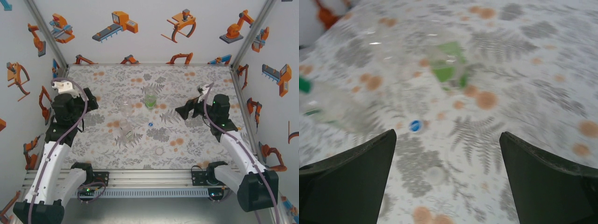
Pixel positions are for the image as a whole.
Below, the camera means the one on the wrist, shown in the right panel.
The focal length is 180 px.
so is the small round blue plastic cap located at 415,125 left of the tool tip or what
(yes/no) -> yes
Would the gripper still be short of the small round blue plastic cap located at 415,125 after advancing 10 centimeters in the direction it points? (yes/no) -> yes
